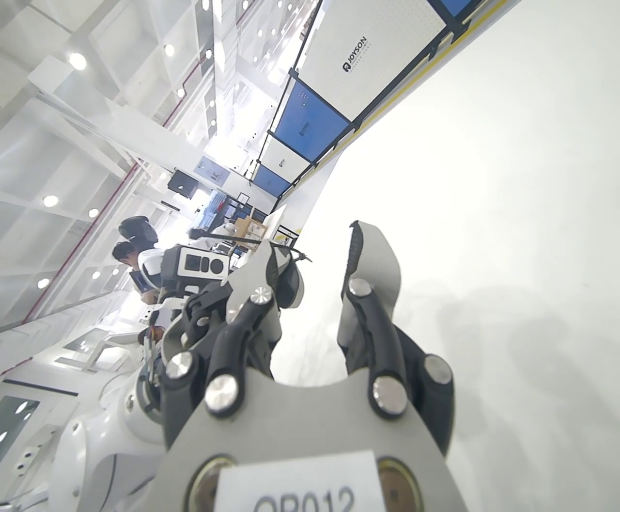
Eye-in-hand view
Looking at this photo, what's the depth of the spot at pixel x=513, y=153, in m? 0.183
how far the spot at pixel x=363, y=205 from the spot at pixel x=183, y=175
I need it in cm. 549.5
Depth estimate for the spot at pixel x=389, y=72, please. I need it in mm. 2189
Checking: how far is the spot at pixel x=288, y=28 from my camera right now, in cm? 537.4
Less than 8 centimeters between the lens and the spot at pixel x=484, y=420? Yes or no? No
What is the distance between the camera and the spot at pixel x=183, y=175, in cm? 476.2
